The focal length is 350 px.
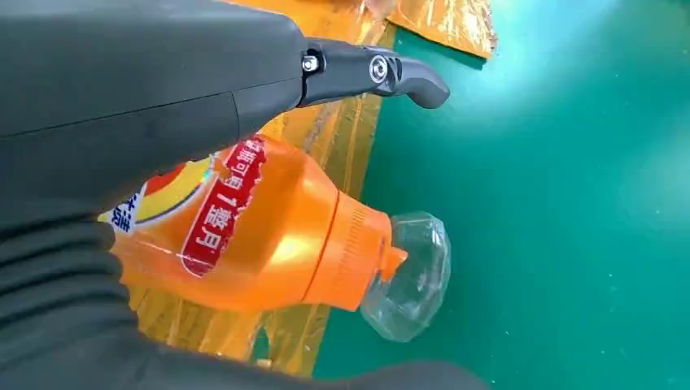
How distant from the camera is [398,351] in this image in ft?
0.499

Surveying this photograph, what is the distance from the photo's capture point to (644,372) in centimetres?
17.0
